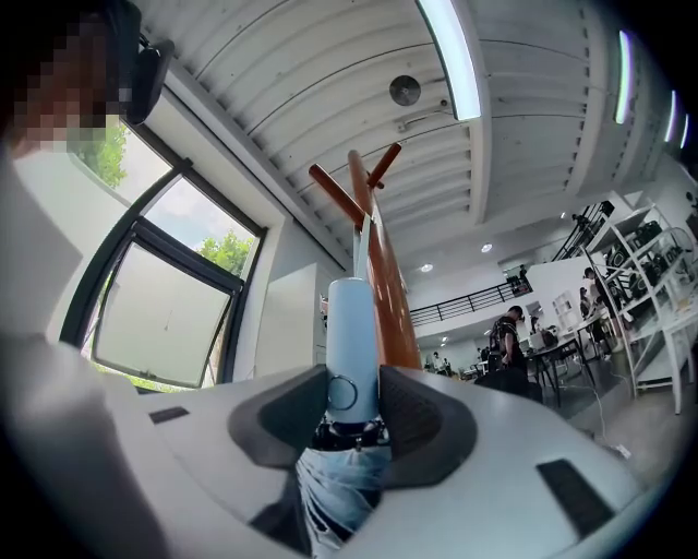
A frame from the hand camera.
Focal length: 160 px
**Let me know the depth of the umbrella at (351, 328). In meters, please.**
0.10

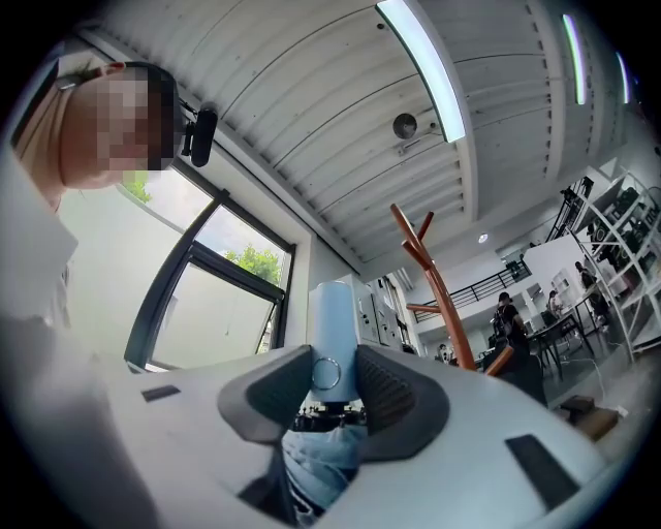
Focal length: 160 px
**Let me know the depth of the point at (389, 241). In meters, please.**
2.31

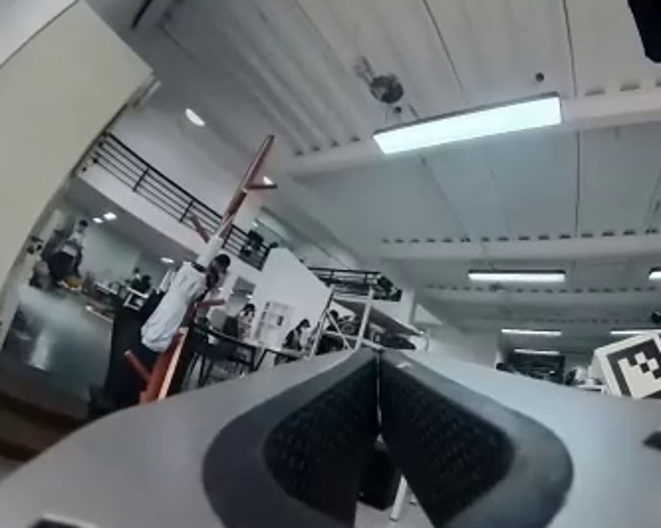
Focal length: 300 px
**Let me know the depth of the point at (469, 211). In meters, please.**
2.97

